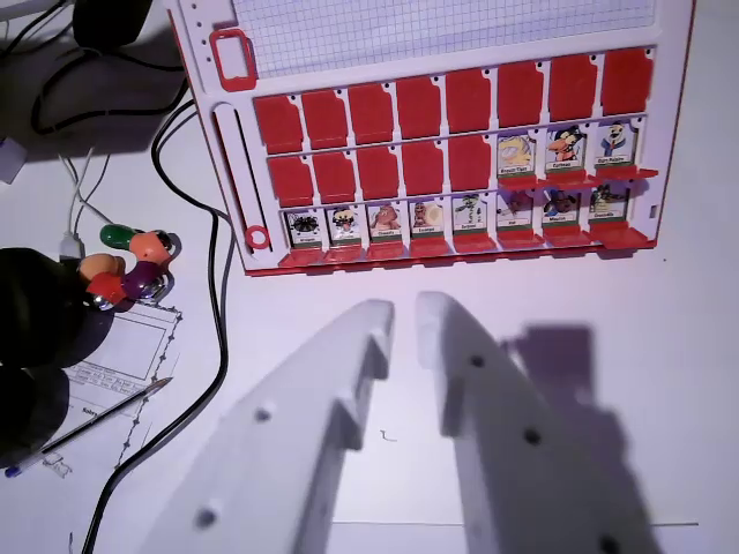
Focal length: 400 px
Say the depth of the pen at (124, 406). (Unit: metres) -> approximately 0.306 metres
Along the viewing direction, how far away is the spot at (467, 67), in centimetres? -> approximately 24.7 centimetres
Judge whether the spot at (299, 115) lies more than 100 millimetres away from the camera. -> yes
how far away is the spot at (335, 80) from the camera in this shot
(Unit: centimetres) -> approximately 25.6 centimetres
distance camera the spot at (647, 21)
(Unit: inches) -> approximately 9.0 inches
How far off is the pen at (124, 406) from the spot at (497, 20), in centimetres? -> approximately 37.1 centimetres
